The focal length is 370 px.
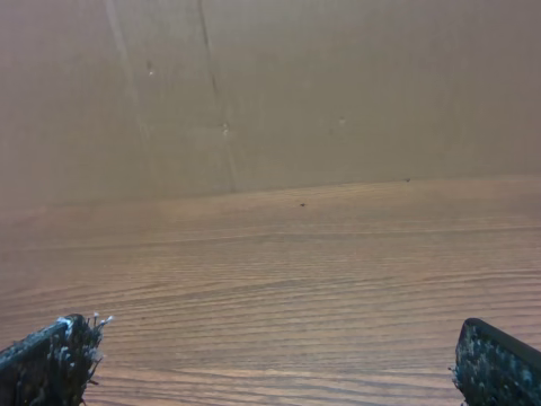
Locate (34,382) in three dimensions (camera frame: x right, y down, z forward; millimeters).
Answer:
(-45, 34, 71)

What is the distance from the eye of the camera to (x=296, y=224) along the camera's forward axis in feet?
1.708

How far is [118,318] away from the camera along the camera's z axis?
39.5 centimetres

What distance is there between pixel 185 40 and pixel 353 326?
1.545ft

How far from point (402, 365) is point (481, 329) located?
23.9 centimetres

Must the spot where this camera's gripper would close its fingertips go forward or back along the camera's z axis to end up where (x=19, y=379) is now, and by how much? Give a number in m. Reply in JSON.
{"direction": "back", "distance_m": 0.028}

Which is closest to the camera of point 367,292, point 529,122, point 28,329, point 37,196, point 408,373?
point 408,373

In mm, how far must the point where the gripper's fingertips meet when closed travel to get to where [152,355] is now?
291

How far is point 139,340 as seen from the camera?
1.189 feet

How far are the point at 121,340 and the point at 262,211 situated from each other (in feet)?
0.916

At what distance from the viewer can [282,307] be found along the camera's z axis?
1.225 feet

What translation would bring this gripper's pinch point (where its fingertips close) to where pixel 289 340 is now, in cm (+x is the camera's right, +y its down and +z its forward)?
(1.5, 9.0, 23.9)

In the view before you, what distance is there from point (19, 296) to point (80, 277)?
0.071 metres

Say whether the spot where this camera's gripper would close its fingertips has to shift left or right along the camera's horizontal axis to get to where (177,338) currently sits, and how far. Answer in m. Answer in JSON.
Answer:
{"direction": "left", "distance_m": 0.092}

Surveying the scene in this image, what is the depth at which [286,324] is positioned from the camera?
35.2 cm

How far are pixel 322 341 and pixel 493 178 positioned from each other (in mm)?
421

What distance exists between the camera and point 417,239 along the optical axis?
0.446 metres

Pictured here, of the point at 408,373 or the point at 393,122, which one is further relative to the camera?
the point at 393,122

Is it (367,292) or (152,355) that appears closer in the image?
(152,355)

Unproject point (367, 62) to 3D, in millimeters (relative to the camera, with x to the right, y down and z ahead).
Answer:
(145, -208, 536)

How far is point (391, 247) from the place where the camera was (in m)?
0.439

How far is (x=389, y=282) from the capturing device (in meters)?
0.383

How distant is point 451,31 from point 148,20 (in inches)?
17.42

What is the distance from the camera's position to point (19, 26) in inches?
22.92

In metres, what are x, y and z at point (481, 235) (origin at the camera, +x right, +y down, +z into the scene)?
(0.256, 0.039, 0.434)

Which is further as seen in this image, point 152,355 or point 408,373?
point 152,355

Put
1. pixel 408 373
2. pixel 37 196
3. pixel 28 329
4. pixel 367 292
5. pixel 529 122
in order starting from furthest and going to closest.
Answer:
pixel 37 196, pixel 529 122, pixel 28 329, pixel 367 292, pixel 408 373
